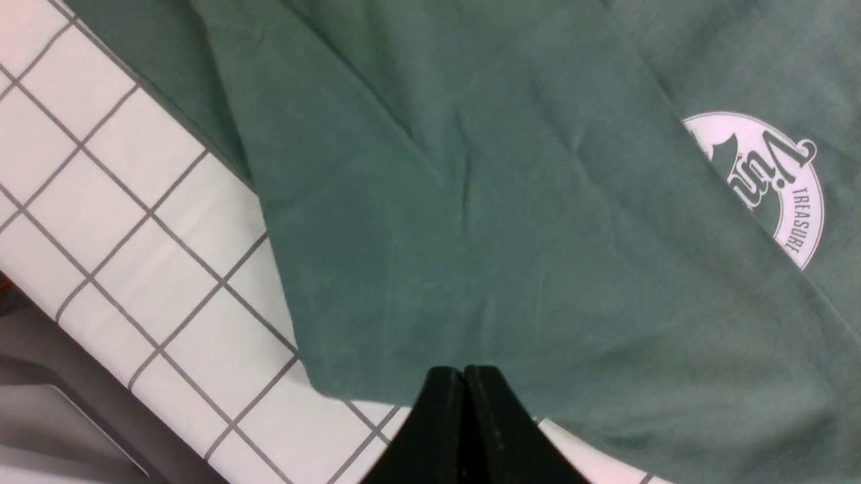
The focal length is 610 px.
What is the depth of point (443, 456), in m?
0.082
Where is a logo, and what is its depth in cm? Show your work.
Position in the image: (773, 181)
Edges: (739, 198), (811, 140)
Apparent span = √((811 - 739)² + (198 - 140)²) = 92 px
Real span ≈ 4.0 cm
Distance = focal length × real span / apparent span = 610 × 4.0 / 92 = 26.5 cm
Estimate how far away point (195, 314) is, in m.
0.281
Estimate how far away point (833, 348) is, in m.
0.254
